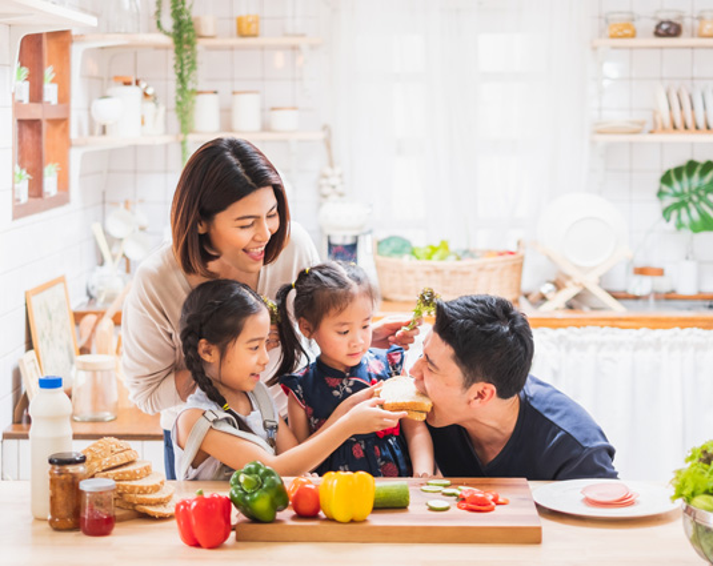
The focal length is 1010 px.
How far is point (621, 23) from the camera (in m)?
4.352
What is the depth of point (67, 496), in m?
1.743
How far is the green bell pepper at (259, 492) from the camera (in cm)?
171.9
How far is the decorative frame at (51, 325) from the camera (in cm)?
363.7
